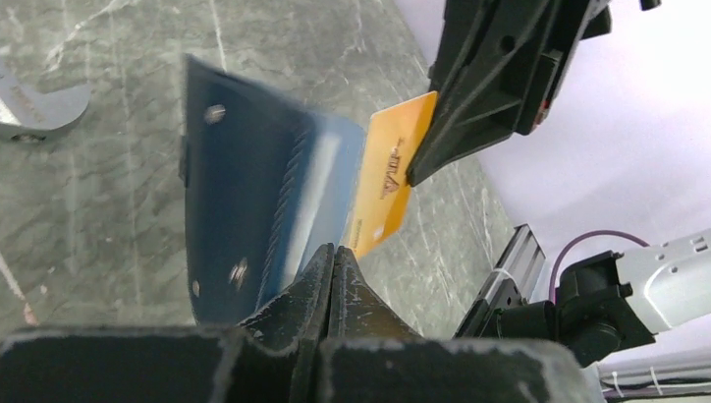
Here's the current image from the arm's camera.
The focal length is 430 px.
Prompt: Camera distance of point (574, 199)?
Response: around 26.3 in

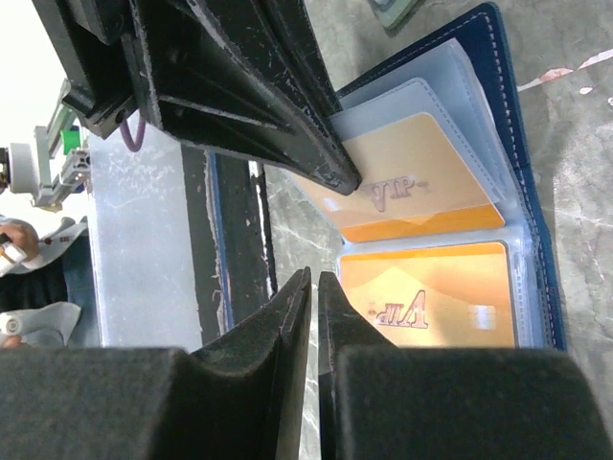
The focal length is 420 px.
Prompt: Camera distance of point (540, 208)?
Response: around 5.5 in

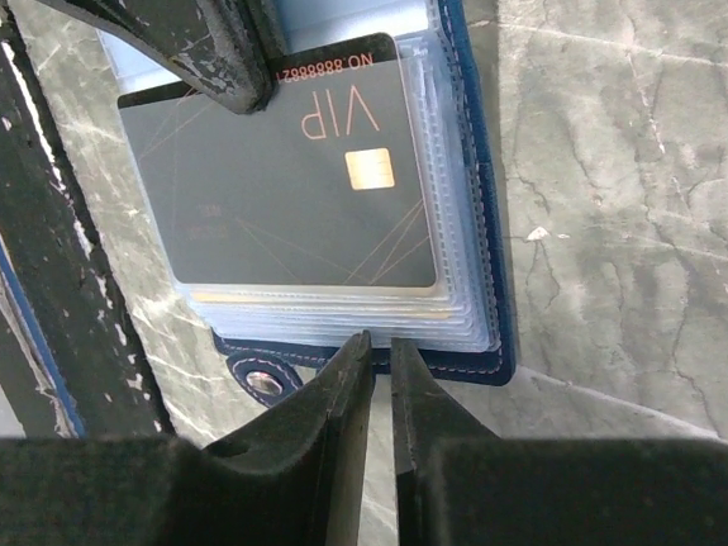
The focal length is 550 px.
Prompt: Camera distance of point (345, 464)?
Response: around 3.4 in

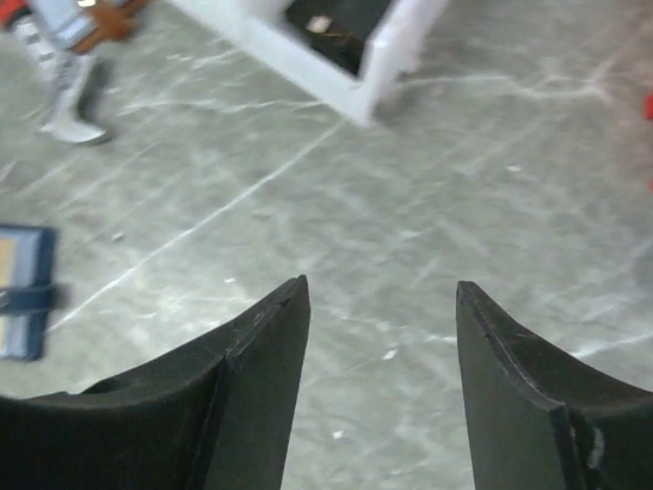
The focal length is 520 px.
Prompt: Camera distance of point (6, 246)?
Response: around 17.1 in

